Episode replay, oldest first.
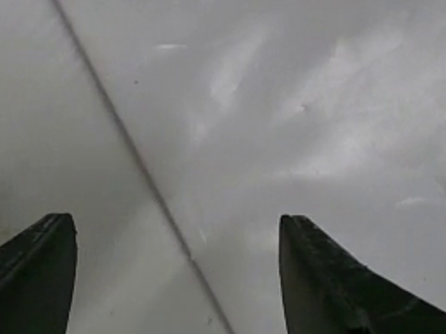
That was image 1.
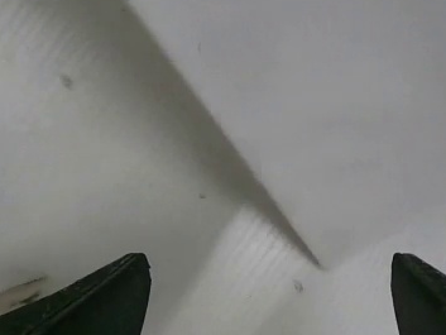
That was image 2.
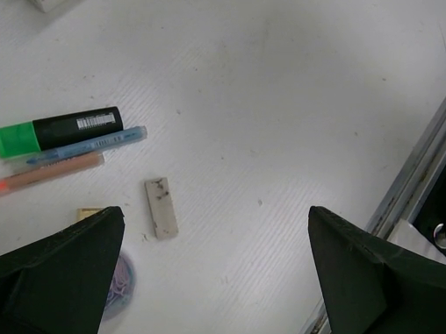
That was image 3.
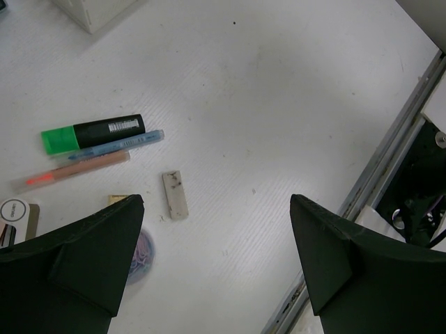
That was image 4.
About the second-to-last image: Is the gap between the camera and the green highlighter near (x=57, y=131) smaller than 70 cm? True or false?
True.

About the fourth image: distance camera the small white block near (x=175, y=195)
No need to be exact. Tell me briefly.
Somewhere near 31 cm.

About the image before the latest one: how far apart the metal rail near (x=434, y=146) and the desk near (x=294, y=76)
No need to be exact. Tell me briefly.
Approximately 21 cm.

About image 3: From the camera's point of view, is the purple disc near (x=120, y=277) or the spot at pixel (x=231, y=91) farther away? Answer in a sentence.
The spot at pixel (x=231, y=91) is deeper.

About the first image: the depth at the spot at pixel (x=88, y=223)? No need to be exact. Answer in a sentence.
The camera is 19 cm from the spot at pixel (x=88, y=223).

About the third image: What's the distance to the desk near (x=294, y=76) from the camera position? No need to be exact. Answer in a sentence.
Its depth is about 40 cm.

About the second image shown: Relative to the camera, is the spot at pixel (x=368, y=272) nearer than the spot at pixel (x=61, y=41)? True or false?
False.

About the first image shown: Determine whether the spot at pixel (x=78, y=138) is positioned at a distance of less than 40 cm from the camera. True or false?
True.

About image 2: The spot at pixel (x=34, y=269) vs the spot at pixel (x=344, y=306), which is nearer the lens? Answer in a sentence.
I'd say the spot at pixel (x=34, y=269).

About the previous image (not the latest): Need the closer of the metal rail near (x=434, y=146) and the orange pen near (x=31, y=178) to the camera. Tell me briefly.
The orange pen, it seems.

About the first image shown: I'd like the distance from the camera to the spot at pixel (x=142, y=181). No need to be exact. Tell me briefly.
Estimated at 19 cm.

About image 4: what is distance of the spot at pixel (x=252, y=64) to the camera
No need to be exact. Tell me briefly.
Around 38 cm.

